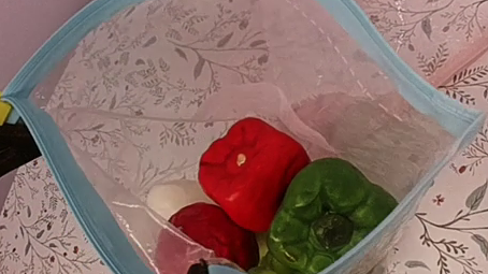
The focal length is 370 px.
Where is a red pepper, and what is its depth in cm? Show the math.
Location: (246, 171)
Endpoints: (224, 209), (274, 128)
Size in pixels = √((274 - 224)² + (209 - 128)²) = 95 px
Actual size ≈ 6.0 cm
Distance from the camera = focal length · actual size / size in pixels = 370 · 6.0 / 95 = 23.4 cm
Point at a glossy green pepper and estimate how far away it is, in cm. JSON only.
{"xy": [332, 206], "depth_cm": 17.9}
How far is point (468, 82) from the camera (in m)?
0.316
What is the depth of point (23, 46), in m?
0.689
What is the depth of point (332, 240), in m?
0.174
